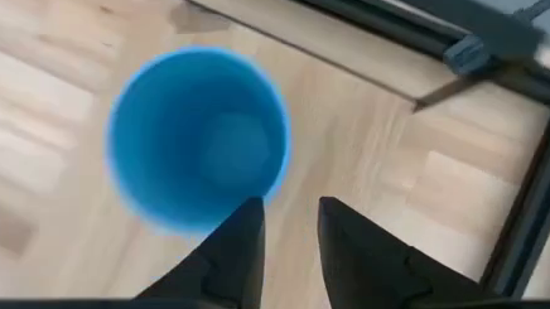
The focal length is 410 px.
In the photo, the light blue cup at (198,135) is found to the left of the gripper.
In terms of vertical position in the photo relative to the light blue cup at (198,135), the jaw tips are further down.
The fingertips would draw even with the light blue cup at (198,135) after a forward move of 16 centimetres.
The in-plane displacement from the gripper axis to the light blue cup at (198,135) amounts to 5 centimetres left and 3 centimetres down.
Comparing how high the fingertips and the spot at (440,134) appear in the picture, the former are lower.
